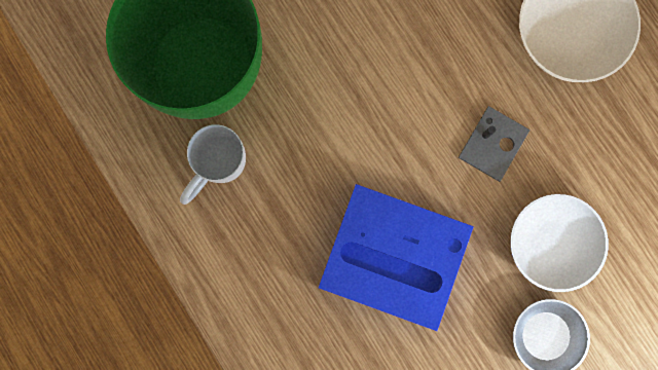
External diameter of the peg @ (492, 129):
1.0 cm
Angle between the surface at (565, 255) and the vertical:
89°
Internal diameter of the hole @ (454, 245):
1.8 cm
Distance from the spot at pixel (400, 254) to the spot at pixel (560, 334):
23.6 cm
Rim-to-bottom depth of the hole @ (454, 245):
0.5 cm
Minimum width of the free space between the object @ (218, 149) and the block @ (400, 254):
14.3 cm
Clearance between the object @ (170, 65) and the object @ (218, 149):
1.0 cm
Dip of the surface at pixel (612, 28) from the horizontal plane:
34°
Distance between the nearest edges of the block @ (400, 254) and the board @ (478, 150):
7.3 cm
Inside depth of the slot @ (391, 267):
2.0 cm
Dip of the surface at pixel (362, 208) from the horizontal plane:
0°
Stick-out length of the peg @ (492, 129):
4.6 cm
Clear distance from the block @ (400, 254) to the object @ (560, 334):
9.1 cm
